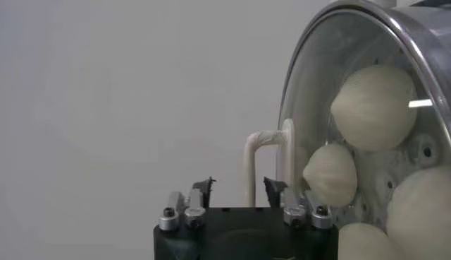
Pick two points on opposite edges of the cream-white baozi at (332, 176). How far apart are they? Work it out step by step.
Actual span: about 6.8 cm
Edge pixels: (317, 149), (348, 203)
Apparent span = sqrt((348 - 317)^2 + (203 - 149)^2) = 62 px
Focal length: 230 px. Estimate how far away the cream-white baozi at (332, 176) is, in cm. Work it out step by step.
Distance = focal length * actual span / apparent span = 230 * 6.8 / 62 = 25.2 cm
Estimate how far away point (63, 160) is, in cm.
51.2
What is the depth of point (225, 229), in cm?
14.8
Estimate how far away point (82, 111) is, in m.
0.511
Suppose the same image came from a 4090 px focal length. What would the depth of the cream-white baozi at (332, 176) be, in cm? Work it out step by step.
Distance = focal length * actual span / apparent span = 4090 * 6.8 / 62 = 448.6 cm
